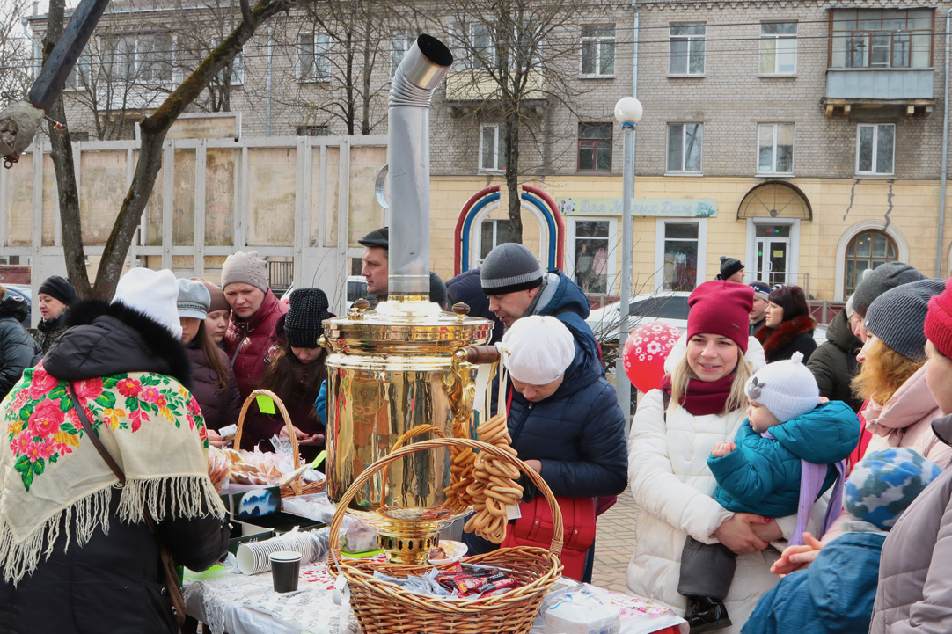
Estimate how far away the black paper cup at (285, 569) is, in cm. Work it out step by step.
Edges: (285, 550), (285, 592)
Actual span: about 12.1 cm
Apparent span = 592 - 550 = 42 px
Focal length: about 870 px
Distance = focal length * actual span / apparent span = 870 * 12.1 / 42 = 250.6 cm
